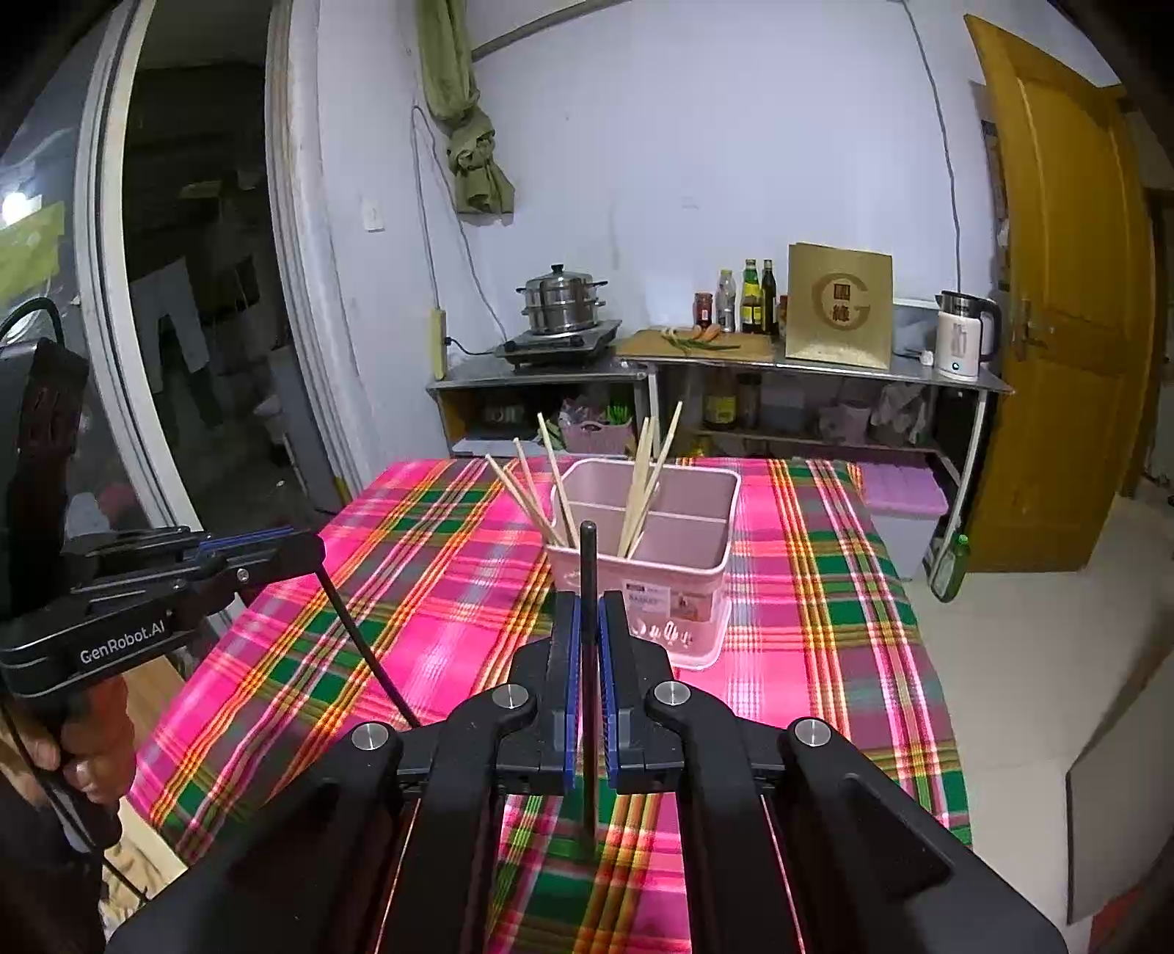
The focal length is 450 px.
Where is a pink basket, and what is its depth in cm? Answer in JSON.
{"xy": [585, 439], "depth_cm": 137.6}
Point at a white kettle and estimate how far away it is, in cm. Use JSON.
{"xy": [955, 343], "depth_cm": 84.4}
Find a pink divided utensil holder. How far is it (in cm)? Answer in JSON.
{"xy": [670, 584], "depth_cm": 32.0}
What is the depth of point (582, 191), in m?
1.385
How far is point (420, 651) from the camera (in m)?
0.402
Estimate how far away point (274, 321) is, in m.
2.217
